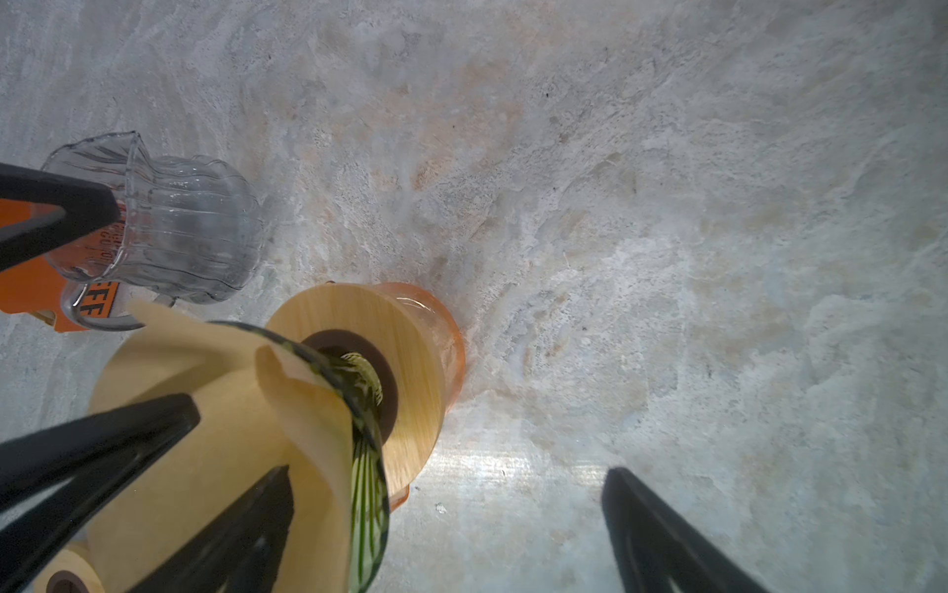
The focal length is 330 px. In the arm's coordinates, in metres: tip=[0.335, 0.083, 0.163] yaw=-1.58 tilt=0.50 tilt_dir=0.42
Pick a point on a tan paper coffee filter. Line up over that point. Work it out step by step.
Tan paper coffee filter: at (159, 517)
Going straight down, the gripper lands at: (491, 366)
Gap right in the image ≈ -0.093 m
Gap up in the image ≈ -0.016 m
Image right, in the arm's axes = (cos(yaw), sin(yaw)) = (cos(-1.58), sin(-1.58)) = (-0.009, -1.000)
Image up, in the arm's axes = (-sin(yaw), cos(yaw)) = (1.000, -0.009)
Move = gap right × image right + gap up × image up = -0.093 × (-0.009, -1.000) + (-0.016) × (1.000, -0.009) = (-0.015, 0.093) m
New position = tip + move = (0.335, 0.083) + (-0.015, 0.093) = (0.320, 0.176) m
Length of the move = √((-0.015)² + 0.093²) = 0.094 m
Lined up already (within 0.02 m)? 0.094 ≥ 0.02, so no
